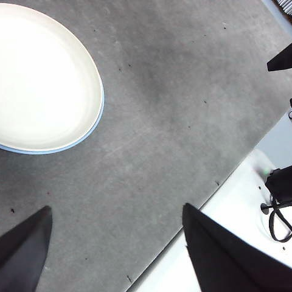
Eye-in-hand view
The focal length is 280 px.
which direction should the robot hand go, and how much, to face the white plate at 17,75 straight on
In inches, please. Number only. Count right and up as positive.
(-5.3, 1.2)
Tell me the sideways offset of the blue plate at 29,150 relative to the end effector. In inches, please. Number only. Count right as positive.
-4.1
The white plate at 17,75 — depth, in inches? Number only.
14.4
